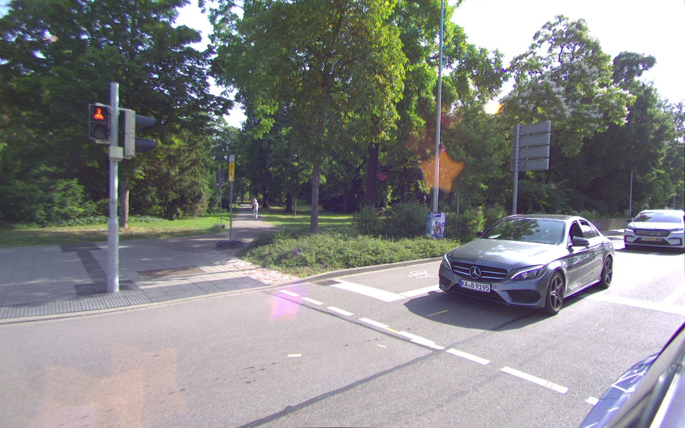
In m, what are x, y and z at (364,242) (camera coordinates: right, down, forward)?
(0.71, 0.84, 9.49)

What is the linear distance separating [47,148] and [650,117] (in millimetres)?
35563

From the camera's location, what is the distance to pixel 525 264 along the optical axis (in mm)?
5087

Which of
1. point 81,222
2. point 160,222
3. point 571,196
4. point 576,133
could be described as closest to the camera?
point 81,222

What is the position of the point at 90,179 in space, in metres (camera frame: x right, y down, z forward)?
(-14.73, -1.75, 21.07)

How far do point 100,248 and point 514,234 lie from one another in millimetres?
11125

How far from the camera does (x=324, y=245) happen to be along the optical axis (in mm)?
9145

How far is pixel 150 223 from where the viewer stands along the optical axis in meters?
19.1

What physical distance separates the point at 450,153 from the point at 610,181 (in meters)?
23.9

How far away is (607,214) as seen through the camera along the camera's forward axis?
27.7m

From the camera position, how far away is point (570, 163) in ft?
85.5

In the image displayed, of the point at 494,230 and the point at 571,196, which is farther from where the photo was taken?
the point at 571,196

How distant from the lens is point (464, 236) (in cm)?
1283

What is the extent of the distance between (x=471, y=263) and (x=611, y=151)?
2752 centimetres

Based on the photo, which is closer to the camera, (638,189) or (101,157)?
(101,157)

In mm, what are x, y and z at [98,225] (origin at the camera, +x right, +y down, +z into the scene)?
(-11175, 725, 16546)

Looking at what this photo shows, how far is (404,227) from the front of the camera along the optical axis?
13.3 m

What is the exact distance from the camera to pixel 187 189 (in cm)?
2357

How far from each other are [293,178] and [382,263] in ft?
84.8

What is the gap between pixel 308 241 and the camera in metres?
10.1

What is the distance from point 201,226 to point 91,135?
13.7m

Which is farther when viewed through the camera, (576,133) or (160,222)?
(576,133)

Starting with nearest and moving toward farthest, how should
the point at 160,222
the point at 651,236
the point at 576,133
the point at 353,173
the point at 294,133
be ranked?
the point at 294,133 → the point at 651,236 → the point at 160,222 → the point at 576,133 → the point at 353,173
